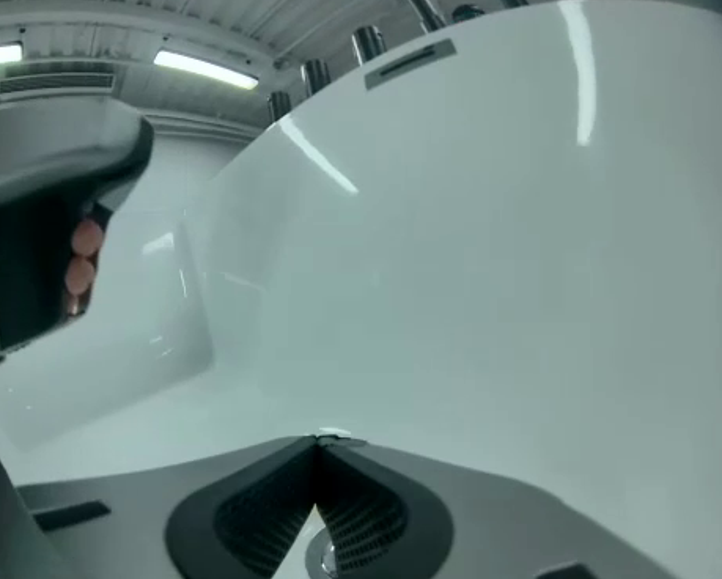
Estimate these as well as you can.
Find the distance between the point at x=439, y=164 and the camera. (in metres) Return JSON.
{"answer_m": 0.232}
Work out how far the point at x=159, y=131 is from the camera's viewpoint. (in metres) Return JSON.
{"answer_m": 2.180}
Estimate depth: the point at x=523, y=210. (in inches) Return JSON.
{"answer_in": 7.8}
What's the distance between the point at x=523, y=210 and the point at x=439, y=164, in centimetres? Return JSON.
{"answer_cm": 9.1}
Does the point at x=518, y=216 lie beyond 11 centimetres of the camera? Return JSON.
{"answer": true}
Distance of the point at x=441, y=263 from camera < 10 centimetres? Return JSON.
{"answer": false}
